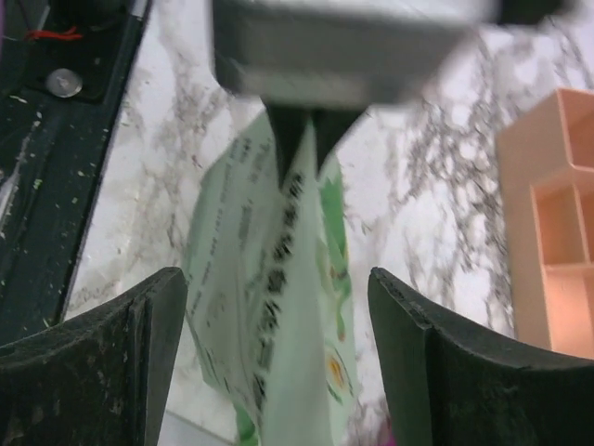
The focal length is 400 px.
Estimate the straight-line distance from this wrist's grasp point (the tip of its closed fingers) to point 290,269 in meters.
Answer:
0.007

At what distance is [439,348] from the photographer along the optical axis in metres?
0.08

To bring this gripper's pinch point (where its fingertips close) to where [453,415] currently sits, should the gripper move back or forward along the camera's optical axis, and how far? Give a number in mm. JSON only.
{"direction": "back", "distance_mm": 77}

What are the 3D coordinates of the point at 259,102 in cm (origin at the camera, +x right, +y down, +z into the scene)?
(-3.8, -12.2, 40.8)

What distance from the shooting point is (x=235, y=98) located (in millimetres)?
405

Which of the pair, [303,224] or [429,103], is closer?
[303,224]

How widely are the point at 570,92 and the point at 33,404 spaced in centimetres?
46.3

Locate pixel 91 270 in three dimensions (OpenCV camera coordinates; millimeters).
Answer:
(-170, 40, 328)

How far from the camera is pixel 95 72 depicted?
0.38 m

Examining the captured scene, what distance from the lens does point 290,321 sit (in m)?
0.15

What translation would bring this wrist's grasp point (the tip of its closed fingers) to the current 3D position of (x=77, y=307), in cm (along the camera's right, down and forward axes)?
(-16.8, 4.8, 16.9)

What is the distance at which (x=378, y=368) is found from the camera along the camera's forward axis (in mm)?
353

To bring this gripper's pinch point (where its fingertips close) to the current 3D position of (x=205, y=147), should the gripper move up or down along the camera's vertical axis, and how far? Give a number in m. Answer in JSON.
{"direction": "up", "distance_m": 0.092}

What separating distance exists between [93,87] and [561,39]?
575mm

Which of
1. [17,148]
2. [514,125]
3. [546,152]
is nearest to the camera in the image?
[17,148]

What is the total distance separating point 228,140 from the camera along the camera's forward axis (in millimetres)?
389

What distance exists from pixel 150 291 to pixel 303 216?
66 mm

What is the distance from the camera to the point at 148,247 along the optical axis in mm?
344

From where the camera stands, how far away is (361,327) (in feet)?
1.18

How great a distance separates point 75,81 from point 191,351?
0.881 feet

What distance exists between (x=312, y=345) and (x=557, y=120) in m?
0.36

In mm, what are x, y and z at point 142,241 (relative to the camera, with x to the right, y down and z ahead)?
(-133, 16, 344)

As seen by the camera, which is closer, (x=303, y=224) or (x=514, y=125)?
(x=303, y=224)

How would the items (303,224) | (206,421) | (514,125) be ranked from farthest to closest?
(514,125)
(206,421)
(303,224)

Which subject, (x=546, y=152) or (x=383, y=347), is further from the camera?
(x=546, y=152)

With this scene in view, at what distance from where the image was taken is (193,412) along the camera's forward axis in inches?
12.29

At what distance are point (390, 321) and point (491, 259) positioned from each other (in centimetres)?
33.8
